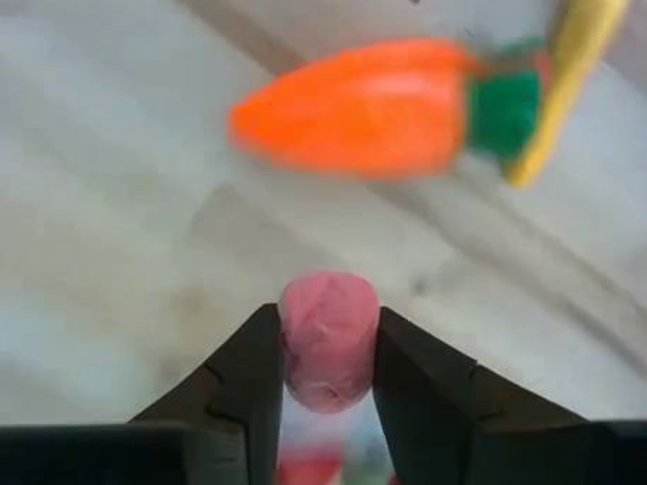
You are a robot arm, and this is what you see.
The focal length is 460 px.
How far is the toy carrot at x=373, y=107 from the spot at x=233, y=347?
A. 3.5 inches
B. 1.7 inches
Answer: A.
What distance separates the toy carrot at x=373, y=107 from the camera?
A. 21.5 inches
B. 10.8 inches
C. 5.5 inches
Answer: C.
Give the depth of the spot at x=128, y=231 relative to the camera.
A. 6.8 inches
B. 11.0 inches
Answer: A.
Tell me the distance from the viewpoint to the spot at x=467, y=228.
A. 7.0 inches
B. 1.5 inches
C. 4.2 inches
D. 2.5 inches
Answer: A.
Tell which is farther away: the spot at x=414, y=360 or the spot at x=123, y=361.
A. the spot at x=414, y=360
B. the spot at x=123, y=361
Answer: B.
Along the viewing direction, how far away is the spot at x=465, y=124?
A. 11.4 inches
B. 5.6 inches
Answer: B.
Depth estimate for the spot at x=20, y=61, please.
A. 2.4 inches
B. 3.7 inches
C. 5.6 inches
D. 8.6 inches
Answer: C.
